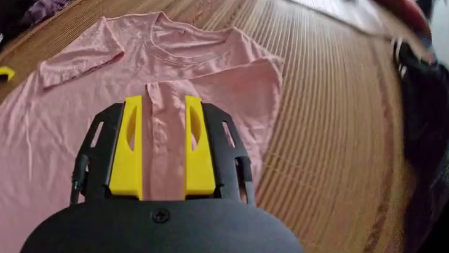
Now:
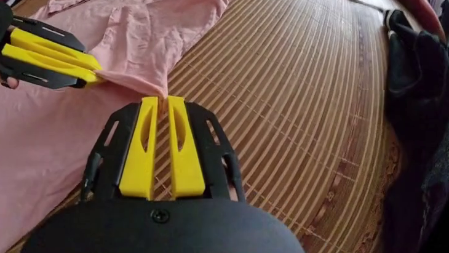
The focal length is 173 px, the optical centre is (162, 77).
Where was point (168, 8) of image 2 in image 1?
[220, 86]
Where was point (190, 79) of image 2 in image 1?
[281, 184]
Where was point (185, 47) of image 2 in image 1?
[266, 148]
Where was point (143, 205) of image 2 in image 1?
on the gripper
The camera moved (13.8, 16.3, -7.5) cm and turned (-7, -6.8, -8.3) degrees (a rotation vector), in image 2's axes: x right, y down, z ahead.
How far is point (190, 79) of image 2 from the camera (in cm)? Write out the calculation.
Match in image 1: (281, 184)
Lens distortion: too large to triangulate
Estimated depth ≈ 27.2 cm
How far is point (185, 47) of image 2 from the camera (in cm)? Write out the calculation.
Match in image 1: (266, 148)
Lens distortion: too large to triangulate
Estimated depth ≈ 30.4 cm
